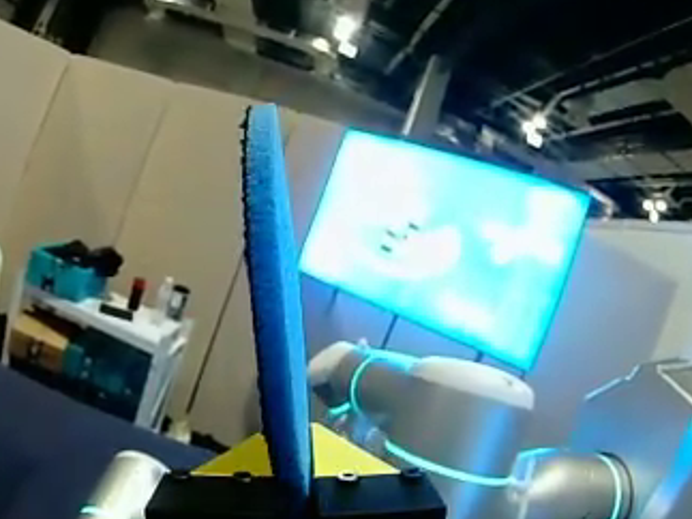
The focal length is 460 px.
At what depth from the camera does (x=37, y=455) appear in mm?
683

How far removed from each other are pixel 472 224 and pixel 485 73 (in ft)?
15.88

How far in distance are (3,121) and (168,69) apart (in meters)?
4.98

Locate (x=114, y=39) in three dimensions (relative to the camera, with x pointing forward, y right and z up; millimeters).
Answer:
(6167, -3758, 3676)

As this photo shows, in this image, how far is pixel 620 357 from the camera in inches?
88.29

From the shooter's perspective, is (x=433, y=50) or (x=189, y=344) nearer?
(x=189, y=344)

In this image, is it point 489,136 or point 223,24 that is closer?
point 223,24

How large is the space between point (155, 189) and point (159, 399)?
1.13 meters

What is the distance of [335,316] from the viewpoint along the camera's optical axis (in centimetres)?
220.0

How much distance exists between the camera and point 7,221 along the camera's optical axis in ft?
7.49

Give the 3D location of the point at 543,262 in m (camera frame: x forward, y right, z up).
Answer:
(1.471, 0.687, -0.013)

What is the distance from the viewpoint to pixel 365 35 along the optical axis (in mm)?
5657

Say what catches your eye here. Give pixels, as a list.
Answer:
- insole [277,374]

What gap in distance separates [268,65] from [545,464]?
7177 millimetres

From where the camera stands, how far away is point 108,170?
2.32 metres

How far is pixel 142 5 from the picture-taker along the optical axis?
618.2cm

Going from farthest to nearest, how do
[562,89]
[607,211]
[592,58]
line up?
1. [607,211]
2. [562,89]
3. [592,58]

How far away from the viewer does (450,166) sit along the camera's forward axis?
1662mm
